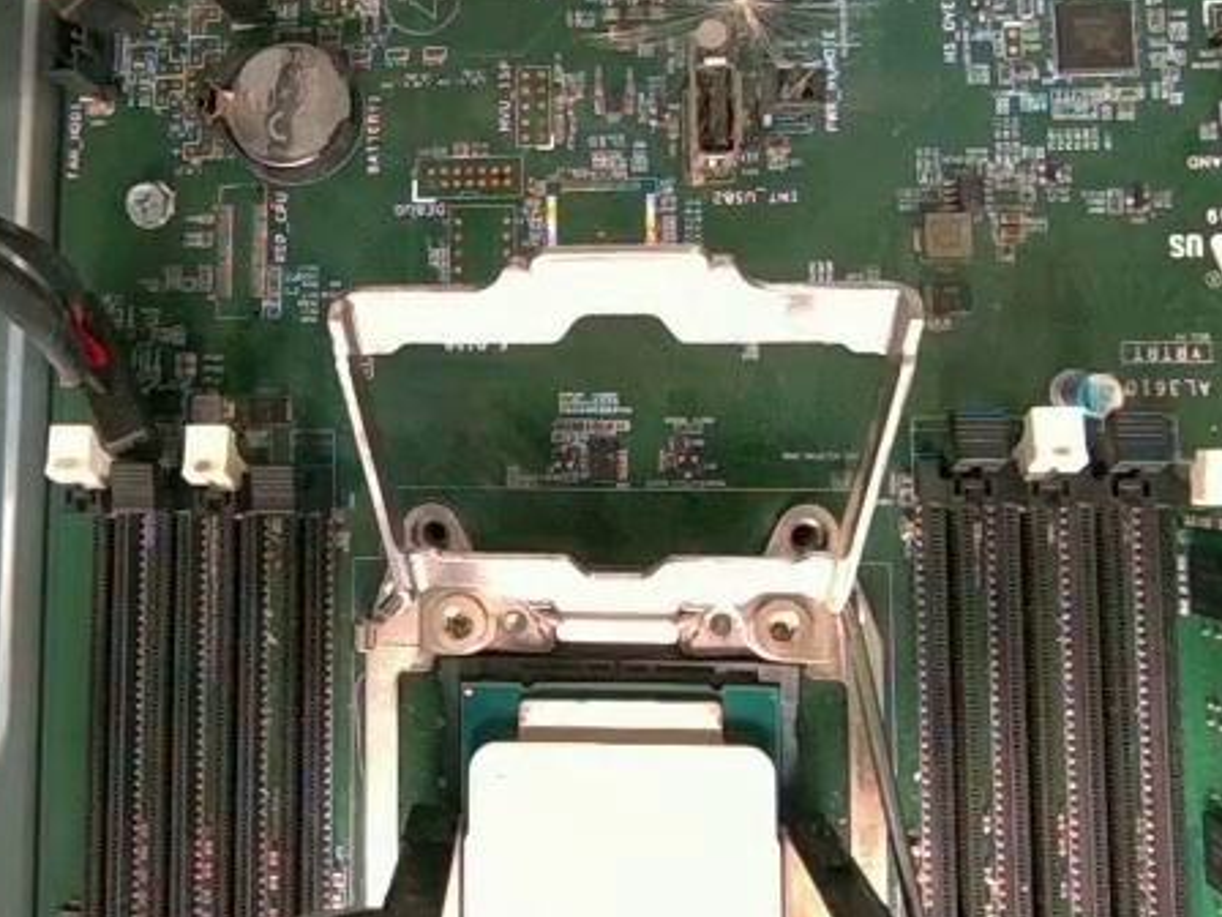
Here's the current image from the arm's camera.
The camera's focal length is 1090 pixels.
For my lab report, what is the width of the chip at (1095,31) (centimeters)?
1.1 cm.
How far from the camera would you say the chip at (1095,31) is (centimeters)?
16.1 cm.
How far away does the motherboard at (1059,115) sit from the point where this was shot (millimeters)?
160 mm.
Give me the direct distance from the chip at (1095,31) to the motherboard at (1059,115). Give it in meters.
0.014 m.
